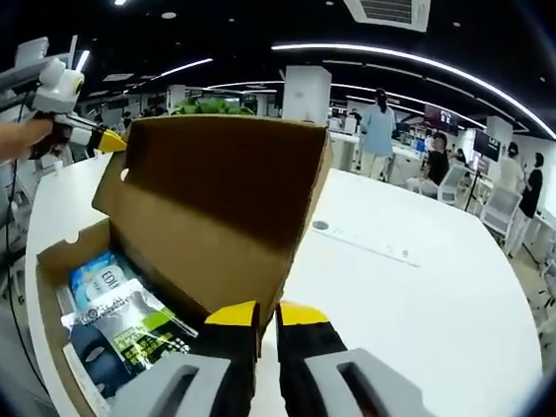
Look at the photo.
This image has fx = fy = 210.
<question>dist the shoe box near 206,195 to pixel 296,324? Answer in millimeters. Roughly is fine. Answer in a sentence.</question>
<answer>The segment joining the shoe box near 206,195 and pixel 296,324 has a length of 141mm.</answer>
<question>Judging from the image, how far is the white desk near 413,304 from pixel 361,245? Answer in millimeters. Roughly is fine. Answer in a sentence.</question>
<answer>The segment joining the white desk near 413,304 and pixel 361,245 has a length of 175mm.</answer>
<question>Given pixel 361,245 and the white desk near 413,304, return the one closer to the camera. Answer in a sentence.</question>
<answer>Between pixel 361,245 and the white desk near 413,304, the lens is nearest to the white desk near 413,304.</answer>
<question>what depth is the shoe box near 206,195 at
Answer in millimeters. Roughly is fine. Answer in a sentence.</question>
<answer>The distance between the lens and the shoe box near 206,195 is 183mm.</answer>
